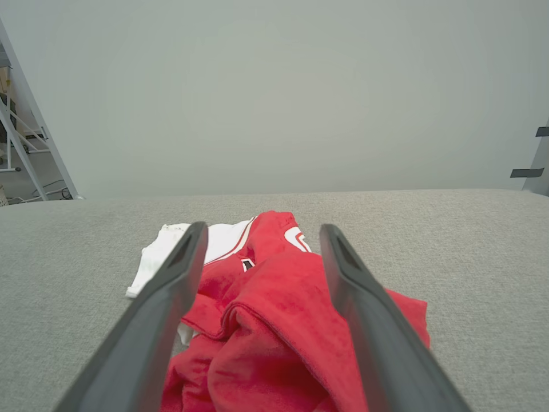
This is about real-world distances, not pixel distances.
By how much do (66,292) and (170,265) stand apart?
0.918 ft

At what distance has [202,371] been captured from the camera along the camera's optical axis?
15.2cm

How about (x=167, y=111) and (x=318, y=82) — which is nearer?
(x=318, y=82)

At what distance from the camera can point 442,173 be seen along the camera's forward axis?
2.143ft

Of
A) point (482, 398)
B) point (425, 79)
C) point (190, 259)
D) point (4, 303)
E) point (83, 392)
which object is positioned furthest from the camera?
point (425, 79)

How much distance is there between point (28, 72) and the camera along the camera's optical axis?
62.3cm

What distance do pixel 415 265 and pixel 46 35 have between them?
33.11 inches

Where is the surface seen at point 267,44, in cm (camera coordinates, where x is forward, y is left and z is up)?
(54.9, 1.5, 31.9)

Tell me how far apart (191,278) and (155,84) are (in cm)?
64.9

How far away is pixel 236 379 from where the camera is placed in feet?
0.442

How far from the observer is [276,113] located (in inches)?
24.30

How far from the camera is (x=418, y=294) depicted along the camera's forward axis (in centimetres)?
25.6

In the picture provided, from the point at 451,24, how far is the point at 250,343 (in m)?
0.633

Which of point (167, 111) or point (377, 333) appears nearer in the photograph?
point (377, 333)

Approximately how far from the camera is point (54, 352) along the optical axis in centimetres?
21.9

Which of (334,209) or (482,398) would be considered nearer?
(482,398)

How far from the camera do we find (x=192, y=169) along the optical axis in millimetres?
709

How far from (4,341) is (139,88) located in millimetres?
556

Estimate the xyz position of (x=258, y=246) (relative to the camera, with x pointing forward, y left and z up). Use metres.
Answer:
(0.241, 0.014, -0.035)

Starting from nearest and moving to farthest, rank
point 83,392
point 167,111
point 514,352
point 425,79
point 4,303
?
point 83,392, point 514,352, point 4,303, point 425,79, point 167,111

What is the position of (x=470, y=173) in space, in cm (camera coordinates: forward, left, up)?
(64.8, -43.5, 7.3)

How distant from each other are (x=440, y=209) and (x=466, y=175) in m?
0.345

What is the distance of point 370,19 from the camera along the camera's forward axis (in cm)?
51.5
